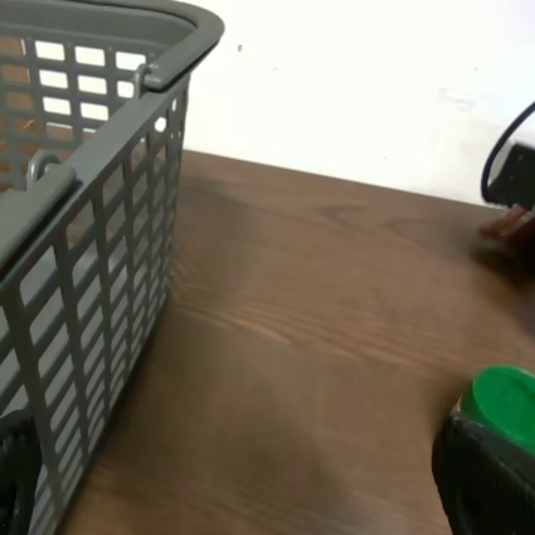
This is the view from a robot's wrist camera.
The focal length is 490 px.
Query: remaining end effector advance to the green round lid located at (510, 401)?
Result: 0.197 m
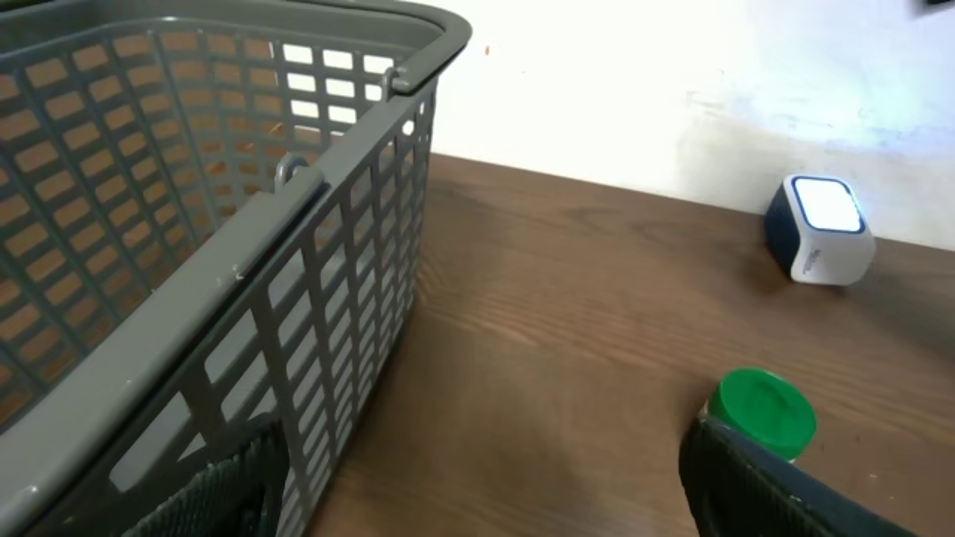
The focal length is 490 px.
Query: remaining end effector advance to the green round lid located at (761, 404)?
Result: 0.196 m
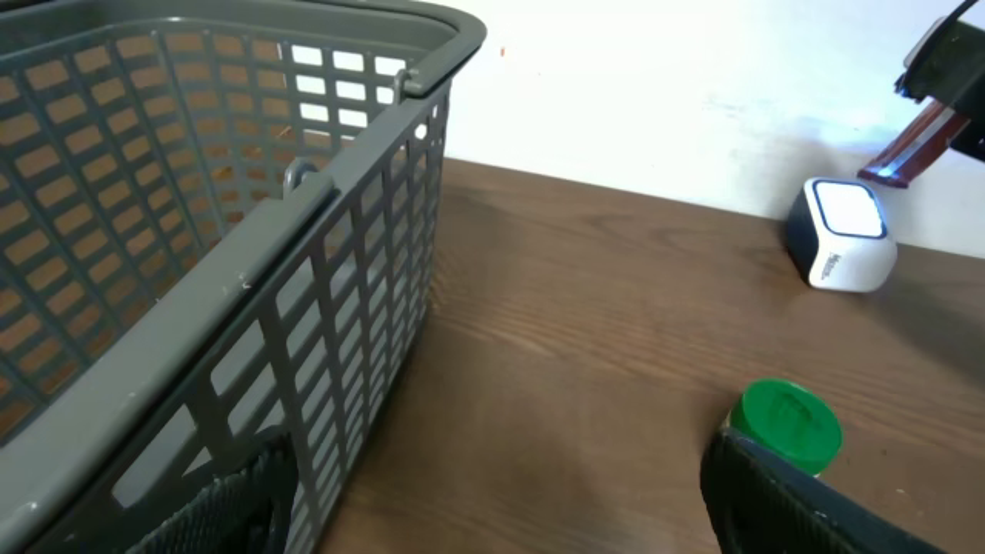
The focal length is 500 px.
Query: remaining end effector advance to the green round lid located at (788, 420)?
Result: 0.194 m
